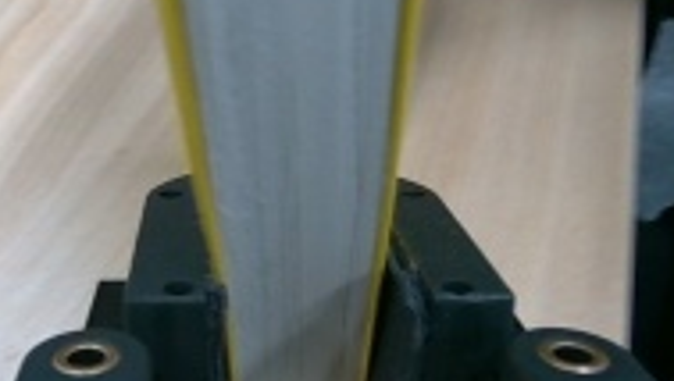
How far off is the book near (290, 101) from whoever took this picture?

7.3 centimeters from the camera.

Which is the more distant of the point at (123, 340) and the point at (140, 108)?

The point at (140, 108) is further away.

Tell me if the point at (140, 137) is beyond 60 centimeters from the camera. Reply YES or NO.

NO

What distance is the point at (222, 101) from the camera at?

Maybe 7.2 centimeters.

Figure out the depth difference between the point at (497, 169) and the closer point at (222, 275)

by 17.7 centimeters

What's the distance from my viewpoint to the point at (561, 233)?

I'd say 24.4 centimeters.

